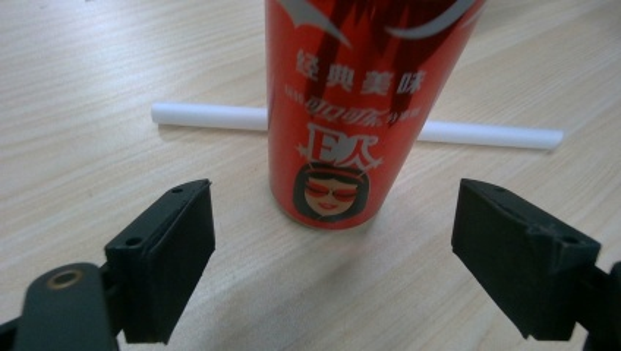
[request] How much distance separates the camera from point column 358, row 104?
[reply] 8.3 cm
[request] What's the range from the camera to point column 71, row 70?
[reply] 19.3 cm
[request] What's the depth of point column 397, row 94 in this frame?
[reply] 8.1 cm
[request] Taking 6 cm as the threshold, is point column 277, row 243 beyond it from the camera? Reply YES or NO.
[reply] YES
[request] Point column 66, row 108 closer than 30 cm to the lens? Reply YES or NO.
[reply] YES
